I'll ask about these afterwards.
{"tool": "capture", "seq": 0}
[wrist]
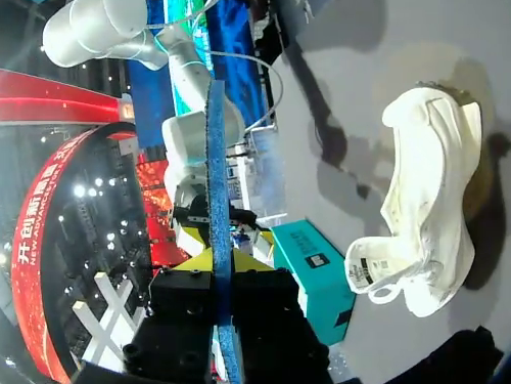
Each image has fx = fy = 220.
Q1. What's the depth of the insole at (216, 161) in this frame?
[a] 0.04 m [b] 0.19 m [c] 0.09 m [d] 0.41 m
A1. [c]

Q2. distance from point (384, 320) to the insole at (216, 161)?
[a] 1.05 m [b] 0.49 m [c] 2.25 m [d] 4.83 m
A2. [b]

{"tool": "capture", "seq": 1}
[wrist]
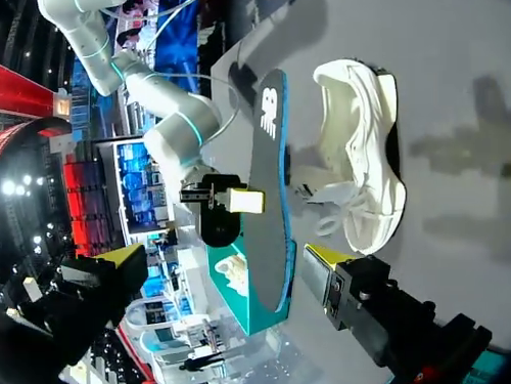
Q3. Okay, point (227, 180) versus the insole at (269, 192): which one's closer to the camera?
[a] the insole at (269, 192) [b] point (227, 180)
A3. [a]

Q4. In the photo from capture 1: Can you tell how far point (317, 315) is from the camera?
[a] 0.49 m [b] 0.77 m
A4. [a]

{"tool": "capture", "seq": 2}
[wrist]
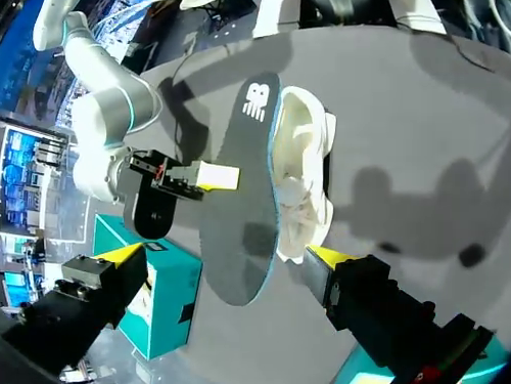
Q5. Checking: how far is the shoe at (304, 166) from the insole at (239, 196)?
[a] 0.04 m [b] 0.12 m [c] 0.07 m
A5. [b]

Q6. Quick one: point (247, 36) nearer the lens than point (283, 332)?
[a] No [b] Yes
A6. [a]

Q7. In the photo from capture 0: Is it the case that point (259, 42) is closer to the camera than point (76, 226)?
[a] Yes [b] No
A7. [a]

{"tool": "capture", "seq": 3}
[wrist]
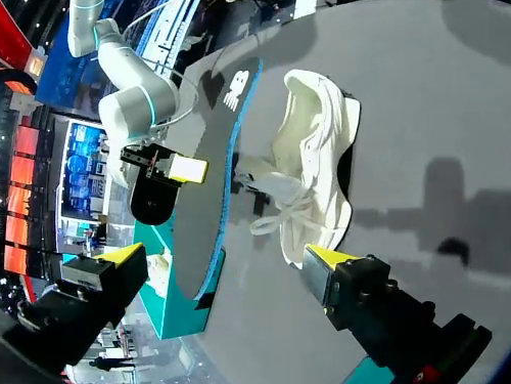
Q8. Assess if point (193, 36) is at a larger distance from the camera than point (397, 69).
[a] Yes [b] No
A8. [a]

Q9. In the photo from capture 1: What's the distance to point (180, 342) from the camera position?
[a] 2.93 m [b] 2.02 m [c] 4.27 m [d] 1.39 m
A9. [c]

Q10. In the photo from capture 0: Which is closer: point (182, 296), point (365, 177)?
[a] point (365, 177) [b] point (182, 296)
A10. [b]

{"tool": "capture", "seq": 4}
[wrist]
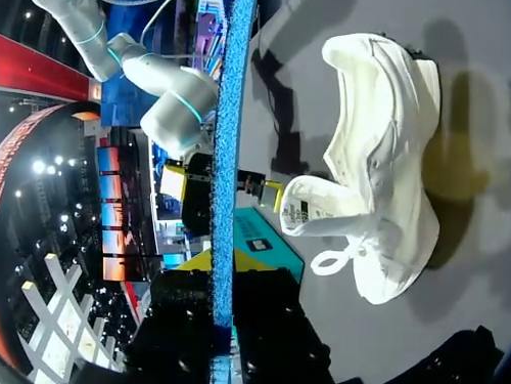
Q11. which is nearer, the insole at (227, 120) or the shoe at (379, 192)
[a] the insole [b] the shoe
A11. [a]

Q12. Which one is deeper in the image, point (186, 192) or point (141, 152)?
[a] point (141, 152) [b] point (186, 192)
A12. [a]

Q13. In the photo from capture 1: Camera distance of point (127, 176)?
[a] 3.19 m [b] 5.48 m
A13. [b]

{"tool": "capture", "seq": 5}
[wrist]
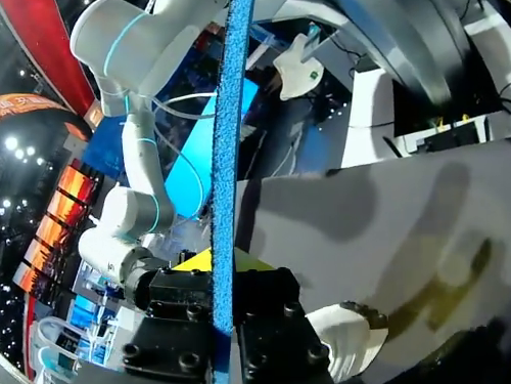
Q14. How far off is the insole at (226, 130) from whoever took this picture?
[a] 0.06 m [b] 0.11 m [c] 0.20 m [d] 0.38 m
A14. [a]

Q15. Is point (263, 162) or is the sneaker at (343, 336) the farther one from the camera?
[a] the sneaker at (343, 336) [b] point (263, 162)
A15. [b]

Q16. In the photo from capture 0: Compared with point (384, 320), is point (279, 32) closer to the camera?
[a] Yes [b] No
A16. [b]

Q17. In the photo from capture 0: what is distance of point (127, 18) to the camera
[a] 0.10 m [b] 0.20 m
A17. [b]

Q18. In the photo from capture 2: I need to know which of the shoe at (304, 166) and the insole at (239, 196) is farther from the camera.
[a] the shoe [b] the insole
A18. [a]

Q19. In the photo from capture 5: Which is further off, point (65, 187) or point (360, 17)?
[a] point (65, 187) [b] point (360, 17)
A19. [a]

